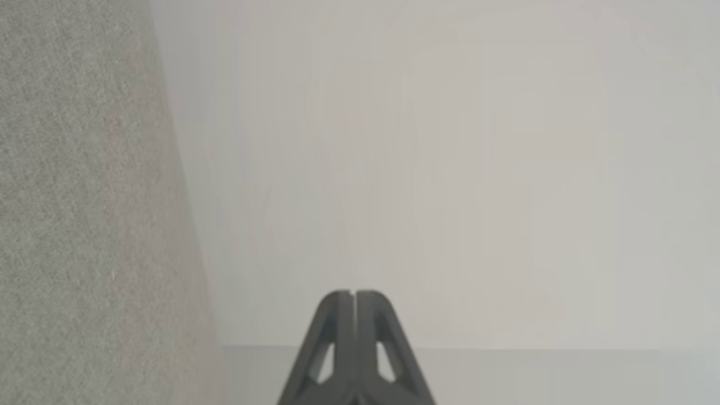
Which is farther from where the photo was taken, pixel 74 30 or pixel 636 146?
pixel 636 146

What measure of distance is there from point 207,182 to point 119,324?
0.201 metres

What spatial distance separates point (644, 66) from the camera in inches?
15.13

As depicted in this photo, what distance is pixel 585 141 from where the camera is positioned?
416 millimetres

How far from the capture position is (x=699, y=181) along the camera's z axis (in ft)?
1.402

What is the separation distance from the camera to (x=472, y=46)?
385 mm

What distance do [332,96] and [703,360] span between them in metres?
0.429

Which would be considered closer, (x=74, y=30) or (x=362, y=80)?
(x=74, y=30)

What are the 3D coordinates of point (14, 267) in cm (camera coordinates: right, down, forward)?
(-12.1, 2.3, 19.6)

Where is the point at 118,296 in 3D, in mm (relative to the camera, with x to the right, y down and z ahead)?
(-118, 46, 275)

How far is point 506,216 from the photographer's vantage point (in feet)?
1.524

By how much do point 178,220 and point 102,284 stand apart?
119mm

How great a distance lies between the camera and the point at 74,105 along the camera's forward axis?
239 mm

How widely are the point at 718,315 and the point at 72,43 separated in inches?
21.07

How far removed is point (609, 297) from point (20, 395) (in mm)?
451

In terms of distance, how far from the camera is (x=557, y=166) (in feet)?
1.401

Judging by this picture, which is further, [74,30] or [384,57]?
[384,57]

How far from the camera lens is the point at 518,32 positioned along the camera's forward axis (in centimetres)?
37.8

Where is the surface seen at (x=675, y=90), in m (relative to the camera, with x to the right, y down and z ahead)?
(0.220, -0.078, 0.392)

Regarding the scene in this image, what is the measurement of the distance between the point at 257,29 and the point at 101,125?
15.8 centimetres

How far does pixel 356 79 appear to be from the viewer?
1.324ft
